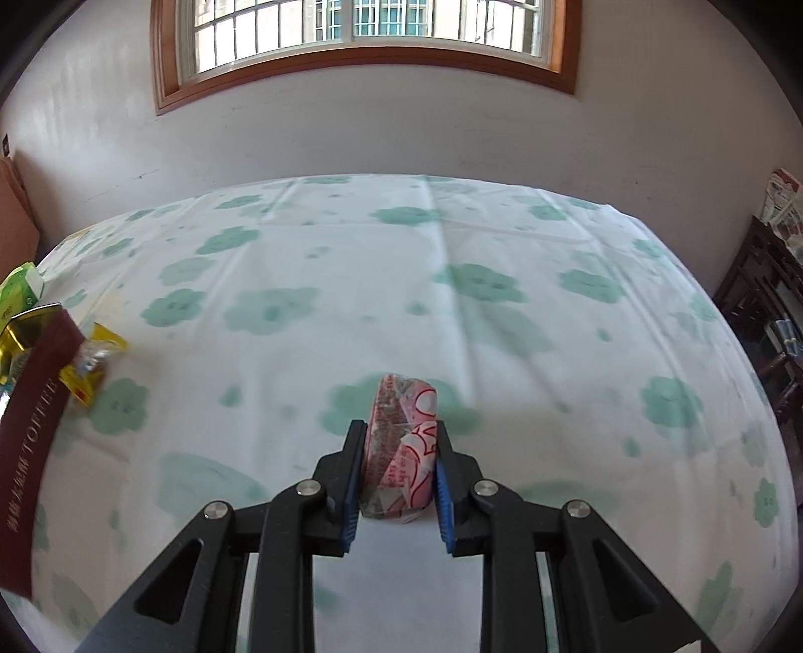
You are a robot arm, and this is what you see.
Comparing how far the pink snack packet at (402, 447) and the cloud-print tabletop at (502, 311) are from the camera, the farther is the cloud-print tabletop.
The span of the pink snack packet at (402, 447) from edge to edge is 2.3 cm.
